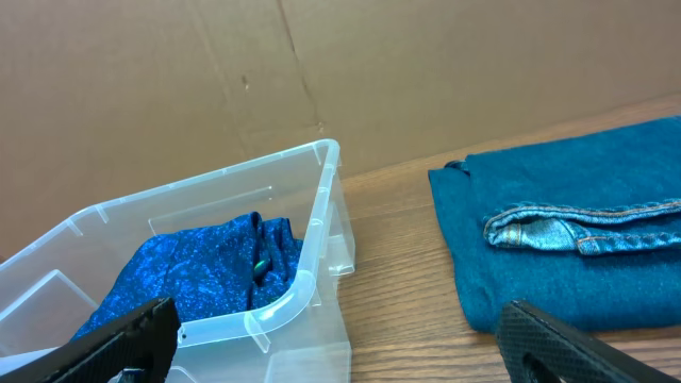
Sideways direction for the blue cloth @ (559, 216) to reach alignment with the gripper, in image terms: left.
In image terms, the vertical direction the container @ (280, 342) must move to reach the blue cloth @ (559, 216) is up.
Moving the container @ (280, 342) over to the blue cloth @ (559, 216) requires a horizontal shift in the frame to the right.
